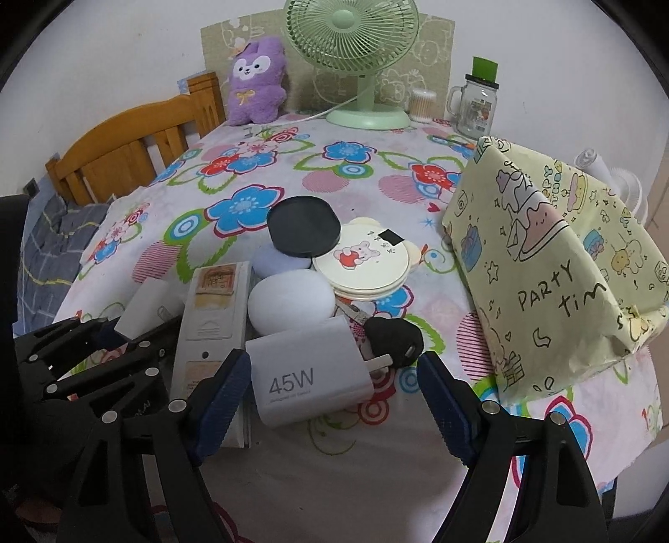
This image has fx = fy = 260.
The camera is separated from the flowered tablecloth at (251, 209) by 24 cm.
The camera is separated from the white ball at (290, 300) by 15 cm.
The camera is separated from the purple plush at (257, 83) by 39 cm.
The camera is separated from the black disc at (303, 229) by 20 cm.
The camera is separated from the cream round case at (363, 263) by 18 cm.
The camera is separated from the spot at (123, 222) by 25 cm.
